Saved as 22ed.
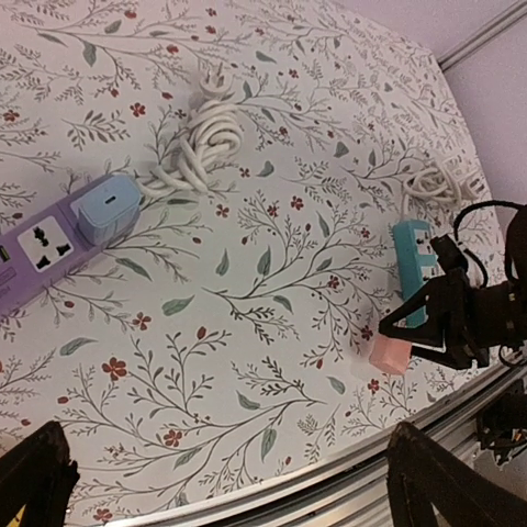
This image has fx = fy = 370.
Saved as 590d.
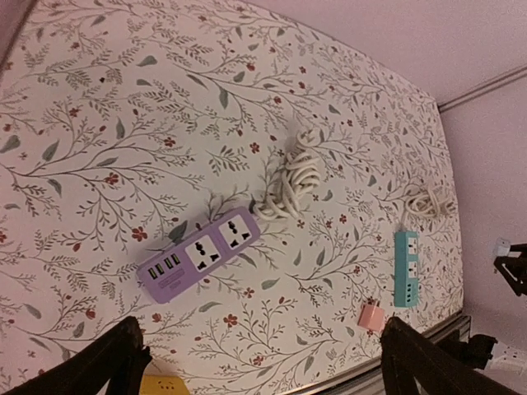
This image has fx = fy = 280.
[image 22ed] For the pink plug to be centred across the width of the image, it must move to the left.
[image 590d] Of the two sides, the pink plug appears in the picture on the right.
